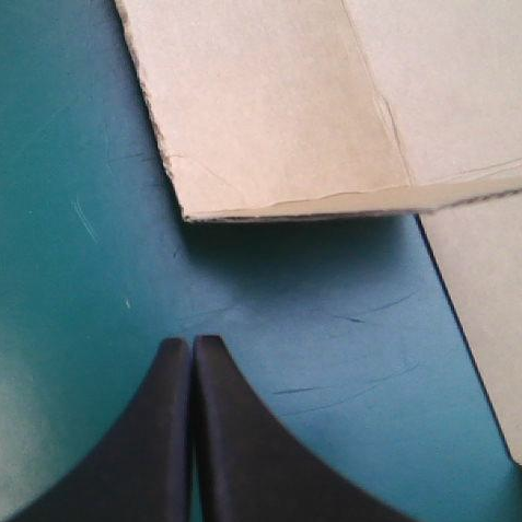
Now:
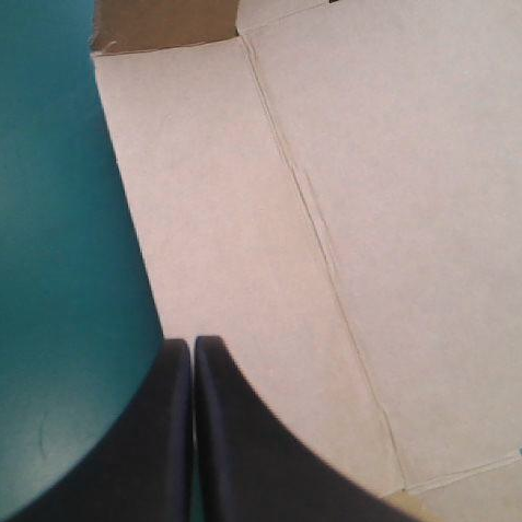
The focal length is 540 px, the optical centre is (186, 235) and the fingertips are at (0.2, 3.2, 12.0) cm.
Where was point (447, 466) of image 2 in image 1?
[464, 163]
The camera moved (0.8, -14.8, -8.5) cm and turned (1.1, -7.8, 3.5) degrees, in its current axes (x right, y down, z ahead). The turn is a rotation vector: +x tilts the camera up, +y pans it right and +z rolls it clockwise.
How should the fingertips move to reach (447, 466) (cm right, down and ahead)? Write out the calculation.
Same point in image 1: (464, 163)
Lens distortion: small
With the camera's turn undone = (464, 163) rotated by (-1.1, 7.8, -3.5) degrees = (558, 147)
Shift in y = 147 − 466 = -319 px
Pixels from centre = 147 − 235 = -88 px
Depth = (focal length × move down − pixels from centre × move ahead) ÷ shift = (540 × (-14.8) − (-88) × (-8.5)) ÷ (-319) = (-7992 − 748) ÷ (-319) = -8740 ÷ (-319) = 27.4 cm
Right of the camera ≈ 13.1 cm
Down from the camera ≈ 11.6 cm
From the fingertips = (right, down, depth) − fingertips = (13.1, 11.6, 27.4) − (0.2, 3.2, 12.0) = (12.9, 8.4, 15.4) cm
Between the fingers? no
